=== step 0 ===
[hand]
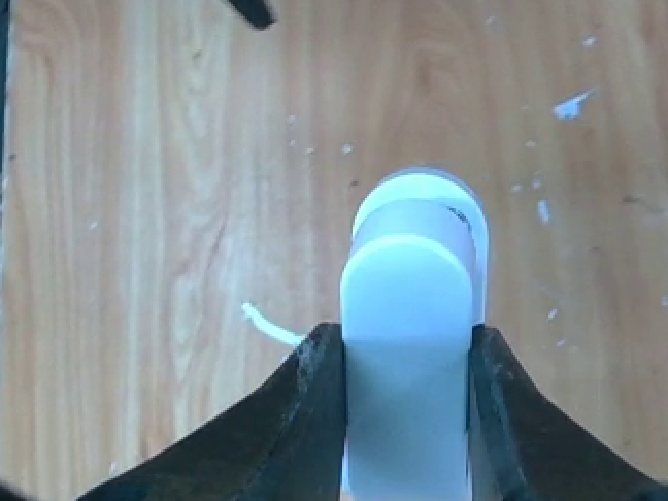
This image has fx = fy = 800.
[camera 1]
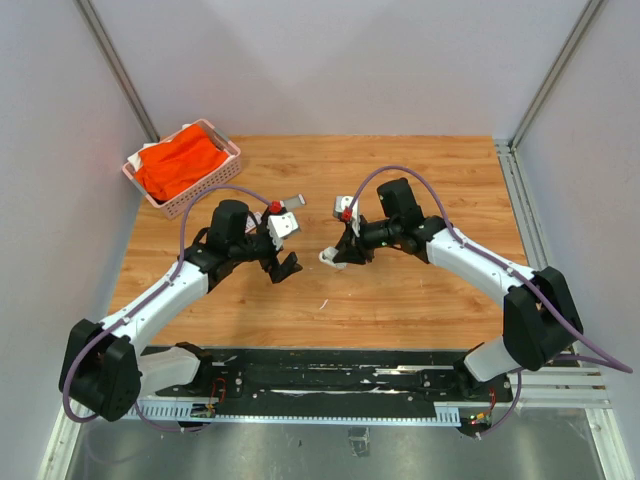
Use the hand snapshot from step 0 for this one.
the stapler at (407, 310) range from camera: 13.0cm
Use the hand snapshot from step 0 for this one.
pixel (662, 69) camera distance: 29.2cm
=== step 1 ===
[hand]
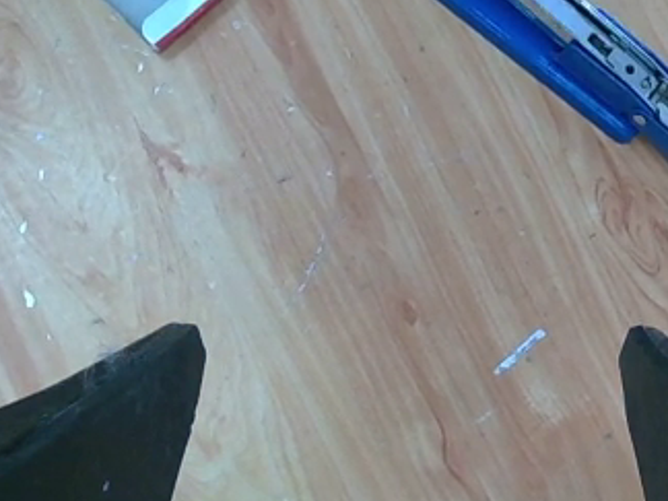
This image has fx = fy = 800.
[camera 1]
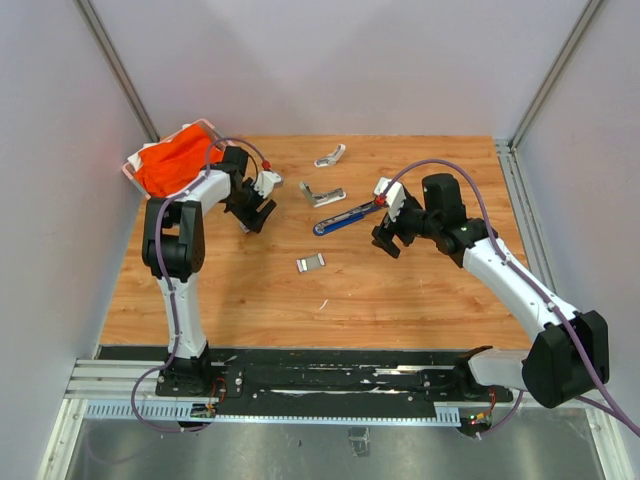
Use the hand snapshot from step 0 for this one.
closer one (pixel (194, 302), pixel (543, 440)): pixel (543, 440)
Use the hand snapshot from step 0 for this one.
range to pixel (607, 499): 7.1cm
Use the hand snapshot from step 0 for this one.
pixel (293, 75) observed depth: 32.3cm
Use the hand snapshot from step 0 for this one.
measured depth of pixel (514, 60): 30.5cm
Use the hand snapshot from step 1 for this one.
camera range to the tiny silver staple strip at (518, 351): 31.9cm
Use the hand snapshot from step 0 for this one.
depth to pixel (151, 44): 33.8cm
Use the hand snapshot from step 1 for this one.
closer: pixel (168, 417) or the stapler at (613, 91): pixel (168, 417)
